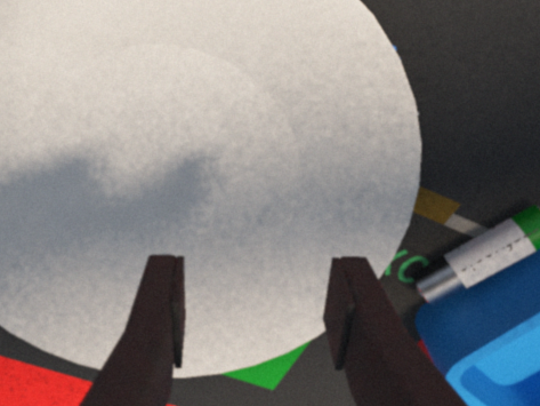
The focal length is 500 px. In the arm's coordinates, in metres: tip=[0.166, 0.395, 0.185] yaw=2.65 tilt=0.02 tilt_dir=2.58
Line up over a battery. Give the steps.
Battery: at (485, 254)
Where the gripper would land: (236, 127)
Offset right in the picture ≈ 0.118 m
Offset up in the picture ≈ -0.059 m
Picture right, in the arm's axes = (cos(yaw), sin(yaw)) = (cos(2.65), sin(2.65)) = (-0.882, 0.472)
Picture up, in the arm's axes = (-sin(yaw), cos(yaw)) = (-0.472, -0.882)
Move = offset right * picture right + offset up * picture up = 0.118 * (-0.882, 0.472) + (-0.059) * (-0.472, -0.882) = (-0.076, 0.108) m
New position = tip + move = (0.166, 0.395) + (-0.076, 0.108) = (0.090, 0.503) m
Distance to move = sqrt((-0.076)^2 + 0.108^2) = 0.132 m
Lined up before moving (within 0.02 m)? 0.132 >= 0.02, so no
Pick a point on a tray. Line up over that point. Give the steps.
Tray: at (526, 367)
Where the gripper would land: (236, 127)
Offset right in the picture ≈ 0.172 m
Offset up in the picture ≈ -0.150 m
Picture right, in the arm's axes = (cos(yaw), sin(yaw)) = (cos(2.65), sin(2.65)) = (-0.882, 0.472)
Picture up, in the arm's axes = (-sin(yaw), cos(yaw)) = (-0.472, -0.882)
Move = offset right * picture right + offset up * picture up = 0.172 * (-0.882, 0.472) + (-0.150) * (-0.472, -0.882) = (-0.081, 0.213) m
New position = tip + move = (0.166, 0.395) + (-0.081, 0.213) = (0.085, 0.608) m
Distance to move = sqrt((-0.081)^2 + 0.213^2) = 0.228 m
Lined up before moving (within 0.02 m)? 0.228 >= 0.02, so no
